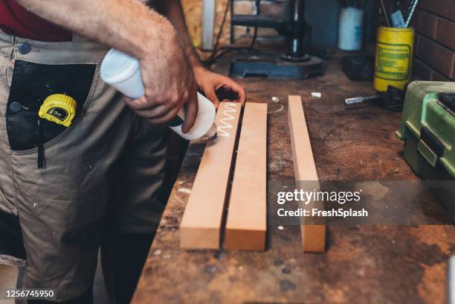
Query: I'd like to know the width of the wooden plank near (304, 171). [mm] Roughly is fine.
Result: Approx. 35mm
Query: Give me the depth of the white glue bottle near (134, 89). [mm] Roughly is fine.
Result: Approx. 1118mm
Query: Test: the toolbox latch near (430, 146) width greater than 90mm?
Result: No
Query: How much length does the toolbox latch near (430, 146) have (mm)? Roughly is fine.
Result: Approx. 65mm
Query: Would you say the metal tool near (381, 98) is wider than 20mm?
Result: Yes
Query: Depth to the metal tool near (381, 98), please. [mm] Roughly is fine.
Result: Approx. 1646mm
